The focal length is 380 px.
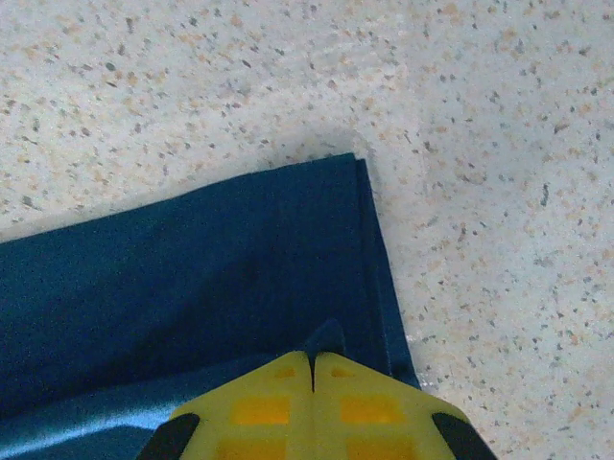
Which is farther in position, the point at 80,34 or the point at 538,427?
the point at 538,427

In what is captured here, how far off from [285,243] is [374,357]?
5.4 centimetres

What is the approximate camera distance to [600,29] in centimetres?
12.6

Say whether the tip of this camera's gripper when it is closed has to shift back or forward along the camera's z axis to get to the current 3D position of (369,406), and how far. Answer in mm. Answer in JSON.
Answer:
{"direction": "back", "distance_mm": 23}

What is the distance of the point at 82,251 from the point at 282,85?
0.096m

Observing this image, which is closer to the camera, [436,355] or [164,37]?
[164,37]

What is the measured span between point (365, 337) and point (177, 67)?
117 mm

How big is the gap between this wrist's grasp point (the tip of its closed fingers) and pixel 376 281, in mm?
54

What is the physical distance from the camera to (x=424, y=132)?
0.435 ft

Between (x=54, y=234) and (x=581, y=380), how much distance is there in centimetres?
21.4

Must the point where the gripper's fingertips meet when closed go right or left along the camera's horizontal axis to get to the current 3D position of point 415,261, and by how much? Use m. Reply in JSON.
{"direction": "right", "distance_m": 0.039}

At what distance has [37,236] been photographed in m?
0.140

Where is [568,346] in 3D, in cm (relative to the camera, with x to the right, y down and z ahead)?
(10.3, 4.5, 14.7)

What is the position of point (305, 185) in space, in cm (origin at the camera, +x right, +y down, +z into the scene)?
(-0.1, -1.7, 13.5)

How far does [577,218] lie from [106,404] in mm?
191

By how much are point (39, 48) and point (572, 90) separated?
0.185 meters

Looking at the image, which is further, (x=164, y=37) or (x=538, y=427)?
(x=538, y=427)

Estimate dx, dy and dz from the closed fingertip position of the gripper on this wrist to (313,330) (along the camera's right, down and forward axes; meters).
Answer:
(0.000, 0.001, 0.047)

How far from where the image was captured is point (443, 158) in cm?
13.4

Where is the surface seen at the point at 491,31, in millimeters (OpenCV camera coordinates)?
(62, -69, 126)

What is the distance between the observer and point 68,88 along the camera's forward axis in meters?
0.131

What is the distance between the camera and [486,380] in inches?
5.90

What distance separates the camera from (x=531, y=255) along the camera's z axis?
14.0 centimetres

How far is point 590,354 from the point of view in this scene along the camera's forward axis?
0.147 m

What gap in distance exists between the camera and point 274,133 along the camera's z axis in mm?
133
